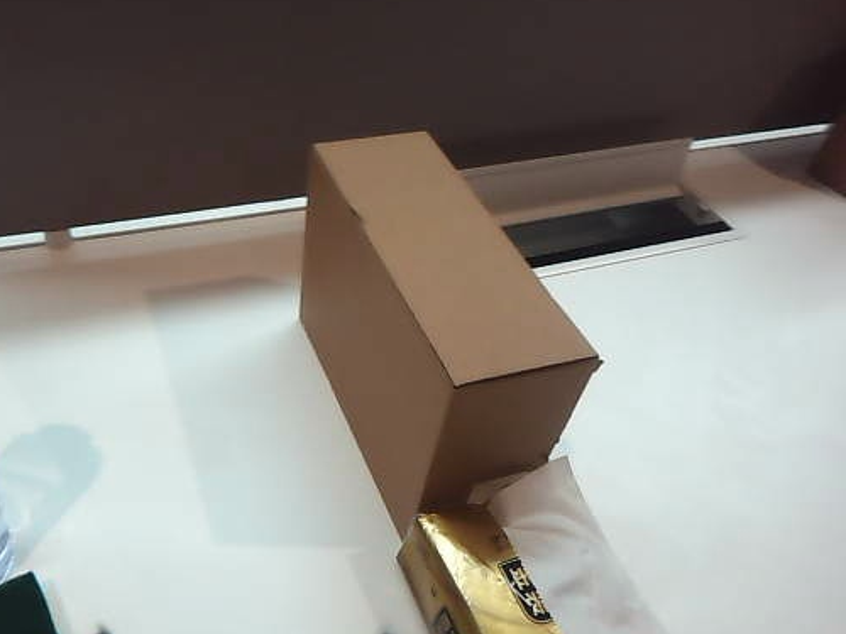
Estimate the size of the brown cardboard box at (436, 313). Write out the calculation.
True size ≈ 25.4 cm
Opposite edges: (355, 140), (511, 472)
Size in pixels = √((511 − 355)² + (472 − 140)²) = 367 px
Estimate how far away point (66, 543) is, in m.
0.503
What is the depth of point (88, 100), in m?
0.603
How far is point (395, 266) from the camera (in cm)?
46.1
